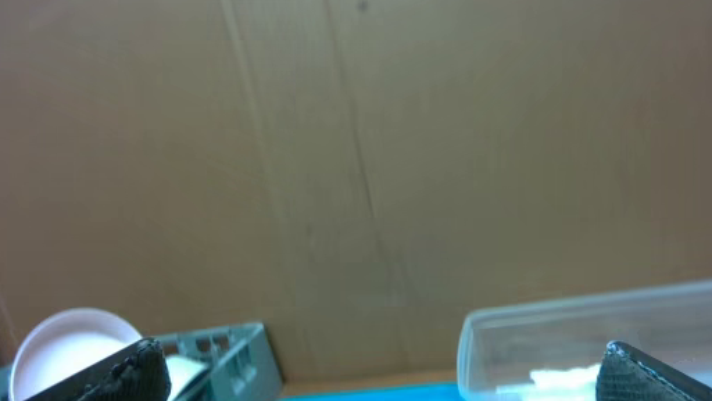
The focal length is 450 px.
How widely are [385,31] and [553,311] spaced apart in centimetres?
41.0

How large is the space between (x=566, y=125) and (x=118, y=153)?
684mm

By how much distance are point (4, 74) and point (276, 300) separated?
61.0 cm

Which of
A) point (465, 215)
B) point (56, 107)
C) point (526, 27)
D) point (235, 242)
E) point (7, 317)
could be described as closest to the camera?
point (526, 27)

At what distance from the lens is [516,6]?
54.0cm

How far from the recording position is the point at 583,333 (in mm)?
505

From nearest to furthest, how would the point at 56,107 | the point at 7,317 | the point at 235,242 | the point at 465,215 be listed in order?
the point at 465,215
the point at 235,242
the point at 56,107
the point at 7,317

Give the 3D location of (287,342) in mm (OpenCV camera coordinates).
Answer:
(-106, 224, 719)

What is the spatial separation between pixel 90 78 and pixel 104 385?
804 millimetres

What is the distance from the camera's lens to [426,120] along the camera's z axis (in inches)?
23.59

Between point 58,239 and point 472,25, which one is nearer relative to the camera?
point 472,25

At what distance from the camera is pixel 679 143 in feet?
1.692

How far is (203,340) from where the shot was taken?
75.2 cm

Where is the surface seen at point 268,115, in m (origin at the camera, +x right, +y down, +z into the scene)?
(-0.126, -0.123, 0.664)

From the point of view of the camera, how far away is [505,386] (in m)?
0.525

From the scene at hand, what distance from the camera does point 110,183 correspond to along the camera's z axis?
30.36 inches

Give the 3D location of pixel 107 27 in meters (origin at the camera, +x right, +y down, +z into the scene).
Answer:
(-0.386, -0.271, 0.719)

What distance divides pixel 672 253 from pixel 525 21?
343mm

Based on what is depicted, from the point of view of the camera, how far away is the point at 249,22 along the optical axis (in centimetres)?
64.7

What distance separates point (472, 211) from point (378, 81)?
0.218m

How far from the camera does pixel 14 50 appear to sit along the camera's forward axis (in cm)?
78.1

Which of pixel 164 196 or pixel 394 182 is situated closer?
pixel 394 182

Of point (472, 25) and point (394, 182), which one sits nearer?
point (472, 25)
